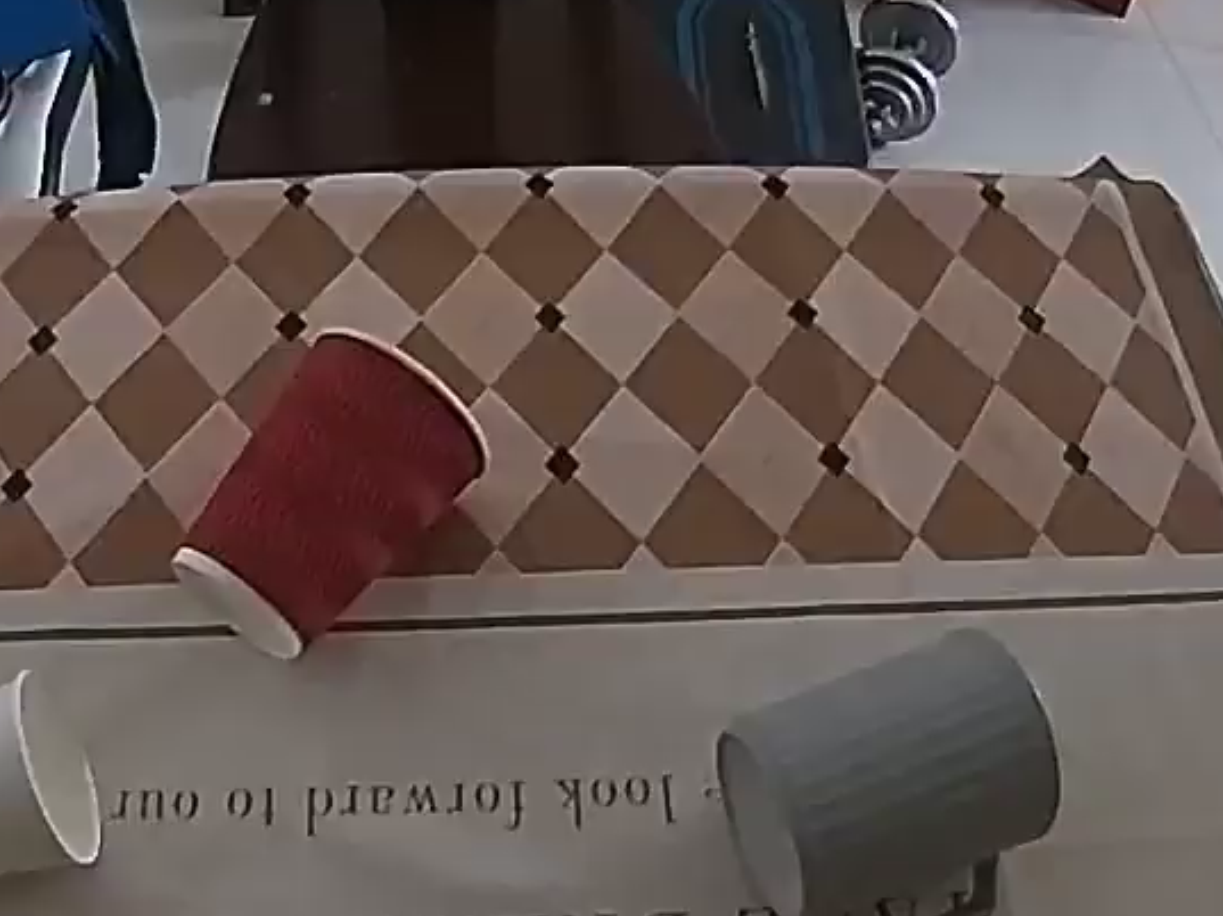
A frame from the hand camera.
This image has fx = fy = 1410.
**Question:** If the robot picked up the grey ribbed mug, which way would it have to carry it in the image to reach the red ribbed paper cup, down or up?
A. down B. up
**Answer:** B

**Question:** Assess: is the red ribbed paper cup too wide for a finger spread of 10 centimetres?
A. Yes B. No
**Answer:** B

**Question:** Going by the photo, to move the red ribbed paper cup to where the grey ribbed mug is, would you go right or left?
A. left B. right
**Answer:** B

